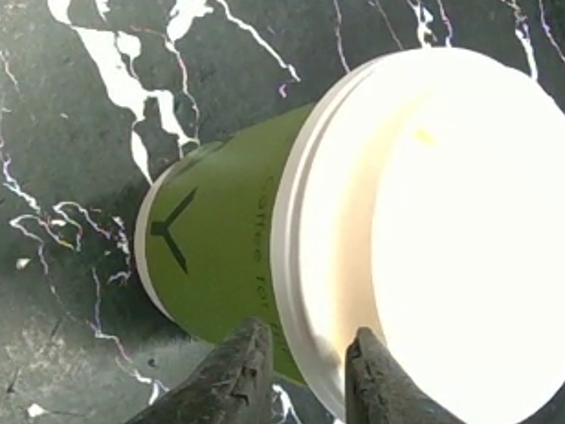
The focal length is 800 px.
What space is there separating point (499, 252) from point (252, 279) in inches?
2.13

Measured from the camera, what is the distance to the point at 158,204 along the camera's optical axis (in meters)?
0.238

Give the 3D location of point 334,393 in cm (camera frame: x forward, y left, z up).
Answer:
(14.6, -1.0, -3.4)

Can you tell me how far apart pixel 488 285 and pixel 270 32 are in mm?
149

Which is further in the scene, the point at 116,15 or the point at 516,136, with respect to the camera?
the point at 116,15

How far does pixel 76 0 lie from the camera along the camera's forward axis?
24.1cm

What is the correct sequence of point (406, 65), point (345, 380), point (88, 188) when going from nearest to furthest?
point (345, 380) < point (406, 65) < point (88, 188)

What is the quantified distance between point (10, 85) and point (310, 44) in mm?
109

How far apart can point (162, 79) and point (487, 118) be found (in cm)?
12.4

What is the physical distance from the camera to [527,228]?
169 millimetres

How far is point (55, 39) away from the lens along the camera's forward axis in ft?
0.779

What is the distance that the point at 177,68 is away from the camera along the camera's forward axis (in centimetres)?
25.9

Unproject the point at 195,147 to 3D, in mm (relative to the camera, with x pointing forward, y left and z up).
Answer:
(262, 28, 21)

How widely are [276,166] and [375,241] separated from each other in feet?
0.143

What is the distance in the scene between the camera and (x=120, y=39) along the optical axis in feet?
0.815

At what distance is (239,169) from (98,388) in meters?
0.090

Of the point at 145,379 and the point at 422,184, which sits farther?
the point at 145,379

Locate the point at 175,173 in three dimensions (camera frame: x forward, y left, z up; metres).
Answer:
(0.240, 0.032, 0.011)

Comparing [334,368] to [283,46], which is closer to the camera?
[334,368]

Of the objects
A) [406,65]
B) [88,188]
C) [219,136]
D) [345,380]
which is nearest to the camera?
[345,380]

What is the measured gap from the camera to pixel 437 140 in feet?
0.512

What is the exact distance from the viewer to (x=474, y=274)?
15.9cm

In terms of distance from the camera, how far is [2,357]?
0.226 meters
